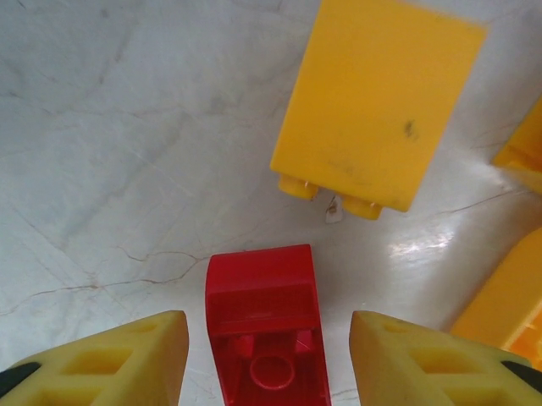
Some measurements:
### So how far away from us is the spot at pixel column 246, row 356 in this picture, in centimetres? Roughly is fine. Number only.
11

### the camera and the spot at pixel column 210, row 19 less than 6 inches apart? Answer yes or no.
Yes

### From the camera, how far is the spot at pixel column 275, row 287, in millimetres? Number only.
92

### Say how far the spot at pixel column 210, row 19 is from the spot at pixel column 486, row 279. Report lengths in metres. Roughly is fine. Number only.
0.12

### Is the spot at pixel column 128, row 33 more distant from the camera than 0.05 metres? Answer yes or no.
Yes

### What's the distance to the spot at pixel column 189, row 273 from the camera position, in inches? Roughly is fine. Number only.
5

